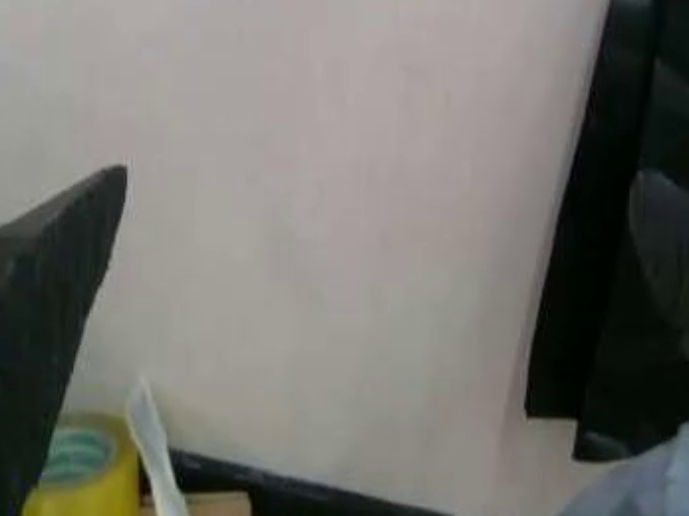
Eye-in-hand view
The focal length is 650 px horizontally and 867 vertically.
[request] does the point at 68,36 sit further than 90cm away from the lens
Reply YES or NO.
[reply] NO
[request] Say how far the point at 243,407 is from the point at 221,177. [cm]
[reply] 18.2
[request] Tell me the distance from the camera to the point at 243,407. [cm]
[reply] 57.8
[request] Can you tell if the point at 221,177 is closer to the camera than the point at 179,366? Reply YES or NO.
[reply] YES
